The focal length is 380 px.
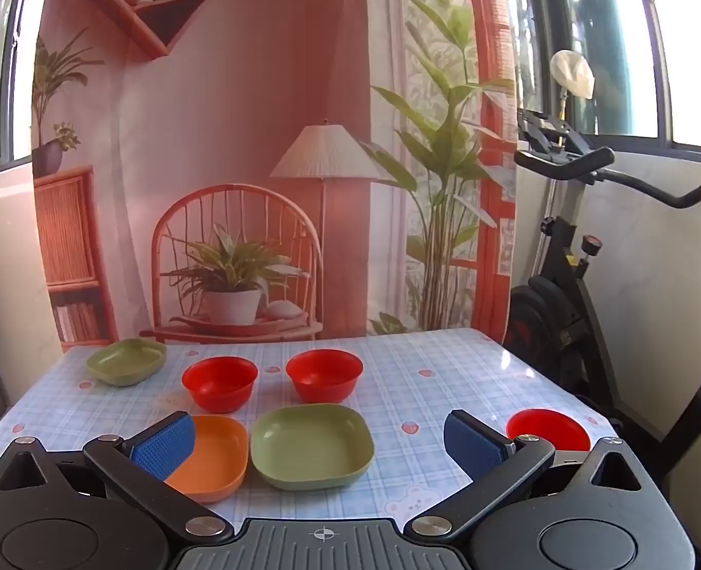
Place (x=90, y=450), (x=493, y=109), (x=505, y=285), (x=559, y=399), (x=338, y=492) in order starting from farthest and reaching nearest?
(x=505, y=285)
(x=493, y=109)
(x=559, y=399)
(x=338, y=492)
(x=90, y=450)

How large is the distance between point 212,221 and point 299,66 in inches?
16.38

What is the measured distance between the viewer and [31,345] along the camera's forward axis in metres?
1.16

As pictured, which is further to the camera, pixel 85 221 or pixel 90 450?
pixel 85 221

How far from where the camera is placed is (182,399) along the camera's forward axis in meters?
0.57

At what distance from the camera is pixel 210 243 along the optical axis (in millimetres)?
869

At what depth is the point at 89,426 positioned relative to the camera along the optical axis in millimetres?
471

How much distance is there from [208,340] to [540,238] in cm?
117.9

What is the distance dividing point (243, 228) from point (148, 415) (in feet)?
1.61

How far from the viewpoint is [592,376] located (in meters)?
0.80

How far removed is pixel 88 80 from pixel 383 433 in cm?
101.1

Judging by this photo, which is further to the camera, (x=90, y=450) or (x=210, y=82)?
(x=210, y=82)

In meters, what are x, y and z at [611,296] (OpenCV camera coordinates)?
(0.850, 0.015, 1.050)

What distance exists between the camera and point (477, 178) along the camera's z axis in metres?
0.92

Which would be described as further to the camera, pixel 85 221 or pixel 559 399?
pixel 85 221

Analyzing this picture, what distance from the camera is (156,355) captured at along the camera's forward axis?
0.67 metres

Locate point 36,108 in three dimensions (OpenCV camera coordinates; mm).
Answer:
(-793, -492, 676)

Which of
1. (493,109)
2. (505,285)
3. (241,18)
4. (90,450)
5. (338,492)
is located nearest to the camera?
(90,450)

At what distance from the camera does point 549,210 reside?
4.199ft

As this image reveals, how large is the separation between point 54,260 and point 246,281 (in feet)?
1.77

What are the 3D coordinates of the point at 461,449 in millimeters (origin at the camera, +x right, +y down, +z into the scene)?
(37, 52, 114)

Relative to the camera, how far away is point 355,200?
0.90m

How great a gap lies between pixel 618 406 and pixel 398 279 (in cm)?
64.5
